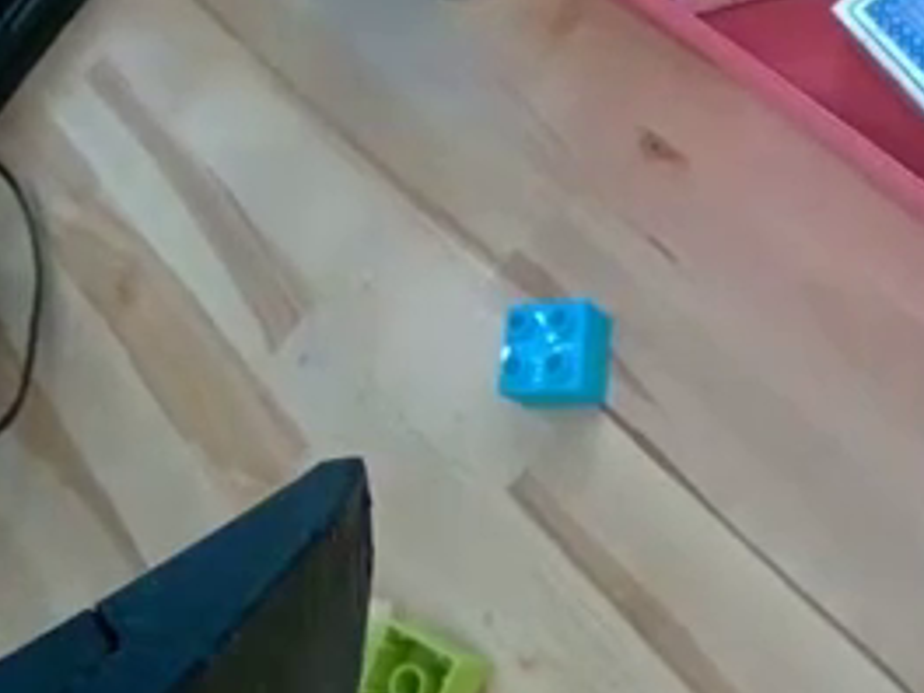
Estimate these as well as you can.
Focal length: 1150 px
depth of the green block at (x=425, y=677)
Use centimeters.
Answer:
It's roughly 36.7 cm from the lens.
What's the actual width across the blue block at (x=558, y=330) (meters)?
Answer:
0.037 m wide.
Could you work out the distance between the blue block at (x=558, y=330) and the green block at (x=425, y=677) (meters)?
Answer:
0.121 m
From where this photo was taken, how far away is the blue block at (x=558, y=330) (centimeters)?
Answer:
I'd estimate 38.5 cm.
